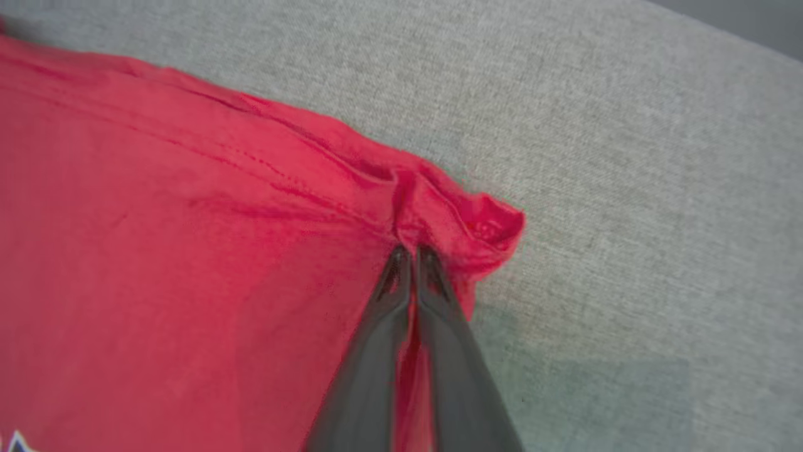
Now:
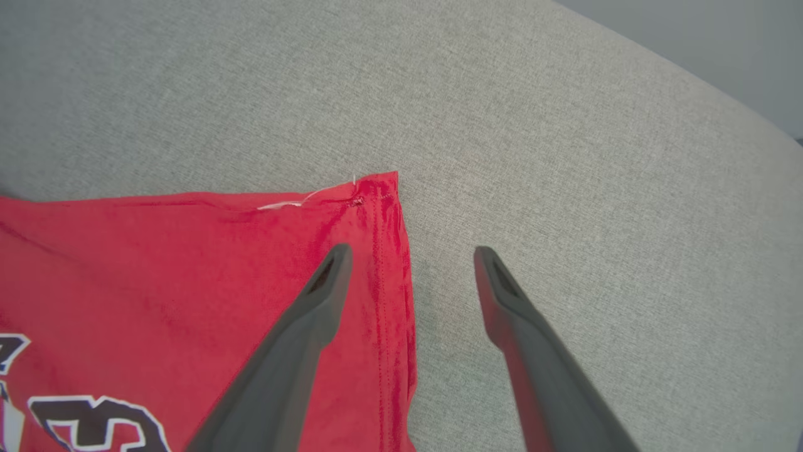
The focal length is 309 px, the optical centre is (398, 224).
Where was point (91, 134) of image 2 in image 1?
out of view
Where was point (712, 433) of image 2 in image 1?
out of view
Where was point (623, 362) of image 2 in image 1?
out of view
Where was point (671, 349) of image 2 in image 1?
out of view
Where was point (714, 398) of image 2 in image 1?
out of view
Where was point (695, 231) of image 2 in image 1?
out of view
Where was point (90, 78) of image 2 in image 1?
out of view
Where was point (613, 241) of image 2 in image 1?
out of view
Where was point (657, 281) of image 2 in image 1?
out of view
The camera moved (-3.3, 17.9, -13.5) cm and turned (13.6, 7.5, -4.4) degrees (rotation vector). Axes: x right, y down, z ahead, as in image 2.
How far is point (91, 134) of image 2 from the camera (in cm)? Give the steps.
Same point in image 1: out of view, so can't triangulate
Depth by eye ≈ 20.0 cm
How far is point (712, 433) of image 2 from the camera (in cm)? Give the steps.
Same point in image 1: out of view, so can't triangulate
Depth by eye ≈ 20.8 cm
